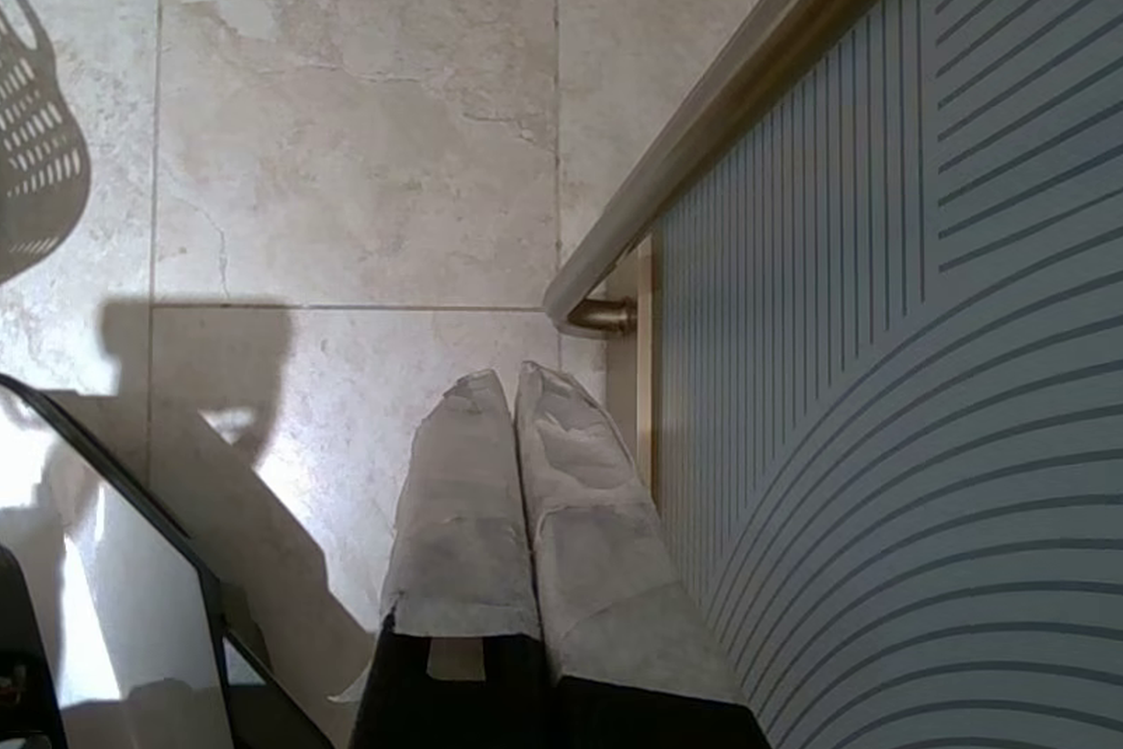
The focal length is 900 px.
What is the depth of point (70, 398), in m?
0.718
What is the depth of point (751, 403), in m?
0.459
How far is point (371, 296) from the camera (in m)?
0.730
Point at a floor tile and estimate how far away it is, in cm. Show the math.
Location: (360, 39)
Endpoints: (160, 116), (553, 116)
Apparent size = 553 - 160 = 393 px
Physical size ≈ 32.2 cm
Distance from the camera = focal length × physical size / apparent size = 900 × 32.2 / 393 = 73.7 cm
